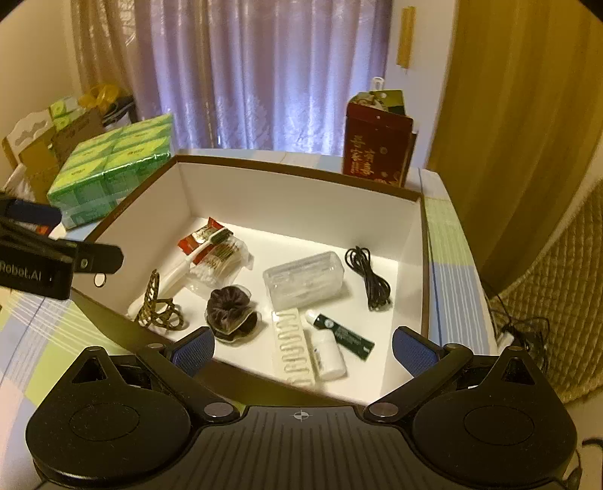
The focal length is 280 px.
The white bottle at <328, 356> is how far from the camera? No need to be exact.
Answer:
~26 cm.
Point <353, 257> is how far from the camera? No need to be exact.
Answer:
~38 cm.
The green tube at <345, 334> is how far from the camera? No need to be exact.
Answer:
~29 cm.
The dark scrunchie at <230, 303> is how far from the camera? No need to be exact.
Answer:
~30 cm.
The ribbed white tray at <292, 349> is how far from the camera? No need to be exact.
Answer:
~25 cm.
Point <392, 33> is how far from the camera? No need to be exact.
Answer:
~83 cm.
